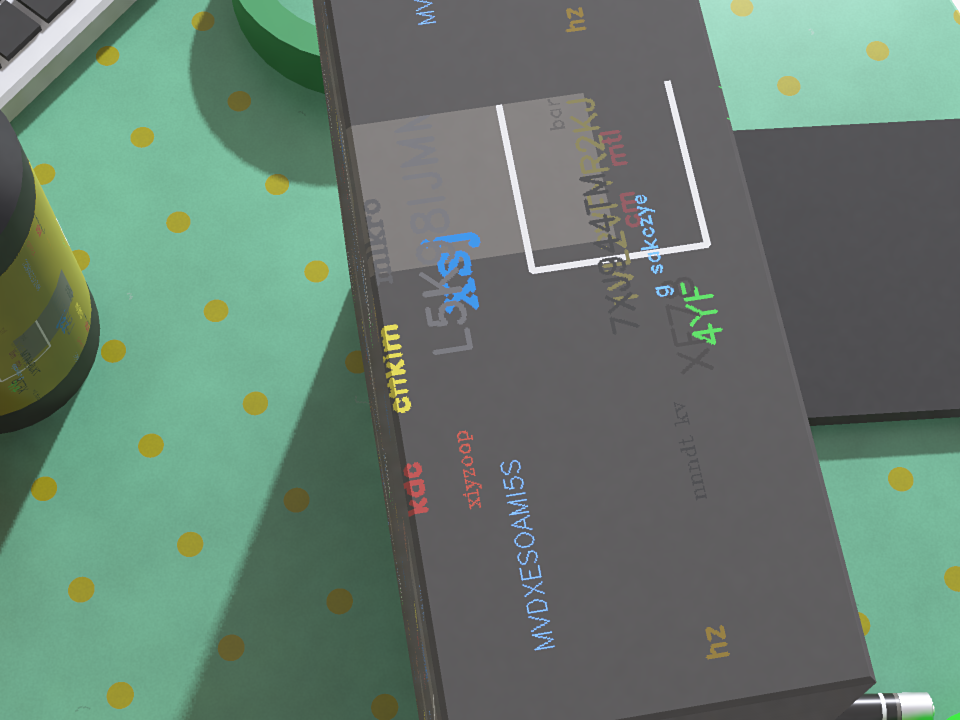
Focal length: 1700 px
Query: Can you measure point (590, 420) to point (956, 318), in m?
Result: The actual distance between point (590, 420) and point (956, 318) is close to 0.350 m.
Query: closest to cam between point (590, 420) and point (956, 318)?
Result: Weighing point (590, 420) against point (956, 318) for camera distance, the nearer is point (590, 420).
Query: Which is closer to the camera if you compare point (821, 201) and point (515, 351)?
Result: Out of point (821, 201) and point (515, 351), closest to the camera is point (515, 351).
